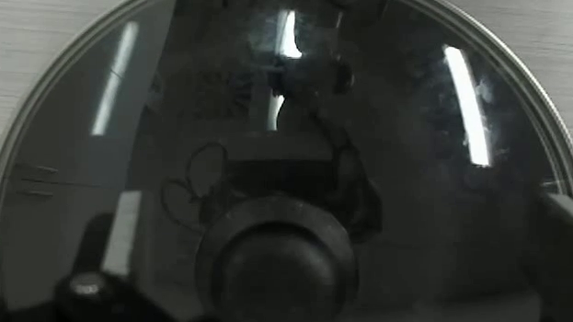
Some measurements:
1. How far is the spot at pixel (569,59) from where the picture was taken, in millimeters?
397mm.
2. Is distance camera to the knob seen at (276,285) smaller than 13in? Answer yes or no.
Yes.
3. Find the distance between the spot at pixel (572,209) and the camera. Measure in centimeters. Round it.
15cm.
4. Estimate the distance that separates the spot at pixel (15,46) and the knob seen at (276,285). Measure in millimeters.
241mm.
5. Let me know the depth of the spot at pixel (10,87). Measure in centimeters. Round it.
38cm.
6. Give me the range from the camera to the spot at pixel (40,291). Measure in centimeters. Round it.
26cm.
